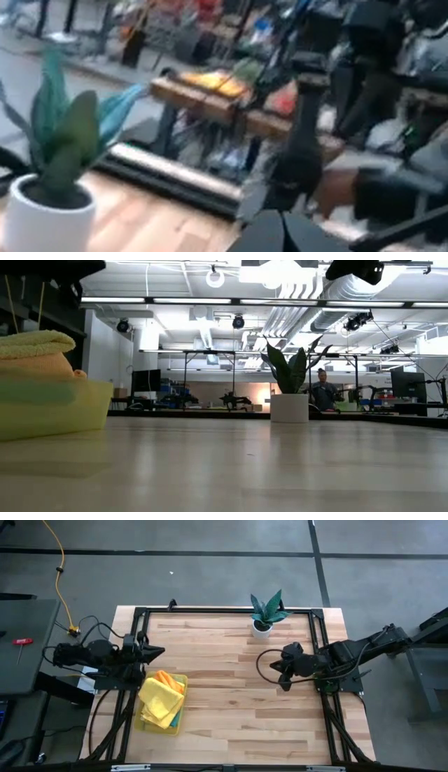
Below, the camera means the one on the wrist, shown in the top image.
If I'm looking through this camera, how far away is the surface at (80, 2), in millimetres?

~5248 mm

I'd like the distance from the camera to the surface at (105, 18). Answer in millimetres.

~5188 mm

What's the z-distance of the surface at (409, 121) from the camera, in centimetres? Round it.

~51 cm

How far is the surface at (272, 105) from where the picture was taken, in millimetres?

~2055 mm

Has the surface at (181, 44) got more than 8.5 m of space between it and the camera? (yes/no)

no

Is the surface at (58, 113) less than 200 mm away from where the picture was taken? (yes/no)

no

